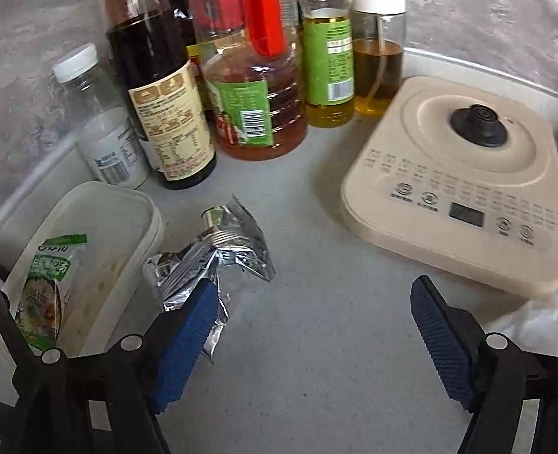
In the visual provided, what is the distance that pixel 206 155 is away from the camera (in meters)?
0.245

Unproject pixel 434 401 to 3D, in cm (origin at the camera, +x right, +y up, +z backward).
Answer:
(7.9, -9.6, -13.0)

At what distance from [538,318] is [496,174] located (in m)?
0.109

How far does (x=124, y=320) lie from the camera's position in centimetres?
18.5

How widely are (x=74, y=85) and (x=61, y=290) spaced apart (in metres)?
0.151

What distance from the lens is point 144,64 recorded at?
0.551 feet

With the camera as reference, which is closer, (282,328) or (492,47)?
(282,328)

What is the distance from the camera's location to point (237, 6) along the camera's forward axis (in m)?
0.167

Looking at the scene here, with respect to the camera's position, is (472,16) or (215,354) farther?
(472,16)

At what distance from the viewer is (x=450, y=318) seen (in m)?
0.078

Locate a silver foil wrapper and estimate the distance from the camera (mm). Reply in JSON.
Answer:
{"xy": [218, 251], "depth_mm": 162}

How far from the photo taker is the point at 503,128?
208 mm

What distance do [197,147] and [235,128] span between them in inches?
1.34

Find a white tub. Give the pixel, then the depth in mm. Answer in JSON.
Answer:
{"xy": [83, 260], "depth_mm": 191}

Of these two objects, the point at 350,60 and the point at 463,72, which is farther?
the point at 463,72

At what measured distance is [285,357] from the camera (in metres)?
0.161

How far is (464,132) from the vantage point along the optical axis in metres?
0.210

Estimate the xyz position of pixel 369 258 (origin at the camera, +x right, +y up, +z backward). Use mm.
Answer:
(57, -21, -190)

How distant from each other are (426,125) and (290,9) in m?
0.145
